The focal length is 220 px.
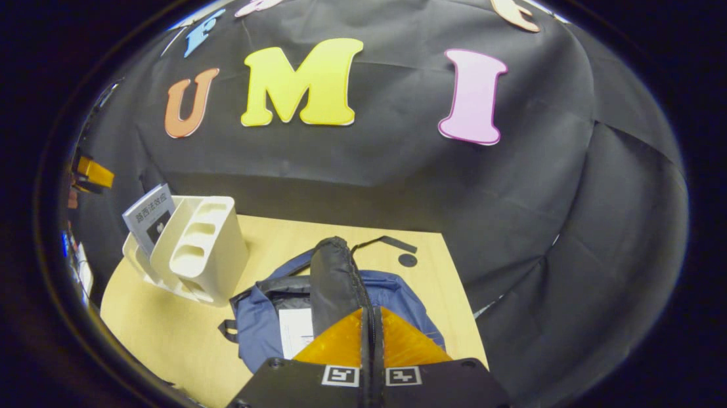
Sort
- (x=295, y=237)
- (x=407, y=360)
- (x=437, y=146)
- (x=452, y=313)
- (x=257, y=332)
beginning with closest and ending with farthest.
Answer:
(x=407, y=360) → (x=257, y=332) → (x=452, y=313) → (x=437, y=146) → (x=295, y=237)

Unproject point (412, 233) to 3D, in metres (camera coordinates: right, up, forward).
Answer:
(0.164, -0.109, 0.697)

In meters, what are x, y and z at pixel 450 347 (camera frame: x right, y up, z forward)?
(0.180, -0.326, 0.324)

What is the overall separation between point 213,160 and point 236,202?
0.667 feet

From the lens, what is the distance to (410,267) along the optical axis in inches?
21.79

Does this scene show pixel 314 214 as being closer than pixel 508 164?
No

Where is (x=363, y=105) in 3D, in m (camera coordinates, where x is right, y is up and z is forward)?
(-0.001, 0.288, 0.501)

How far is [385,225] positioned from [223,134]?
2.161 feet

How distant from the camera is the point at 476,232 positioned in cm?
61.7

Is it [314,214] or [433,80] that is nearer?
[433,80]

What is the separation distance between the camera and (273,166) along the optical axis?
0.619 metres

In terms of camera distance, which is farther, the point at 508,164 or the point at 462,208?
the point at 462,208

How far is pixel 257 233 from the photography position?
2.142 feet

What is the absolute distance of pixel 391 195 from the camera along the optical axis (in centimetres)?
62.2

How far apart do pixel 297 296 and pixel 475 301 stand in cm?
71.5

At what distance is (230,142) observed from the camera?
595mm

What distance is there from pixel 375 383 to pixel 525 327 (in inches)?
33.59

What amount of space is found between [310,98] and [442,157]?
1.281ft

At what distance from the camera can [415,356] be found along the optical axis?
0.072m

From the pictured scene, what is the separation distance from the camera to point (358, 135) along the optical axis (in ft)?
1.779

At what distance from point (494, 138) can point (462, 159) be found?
115mm

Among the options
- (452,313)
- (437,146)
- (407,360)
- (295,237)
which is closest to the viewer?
(407,360)

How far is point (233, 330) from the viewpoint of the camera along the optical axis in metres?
0.324
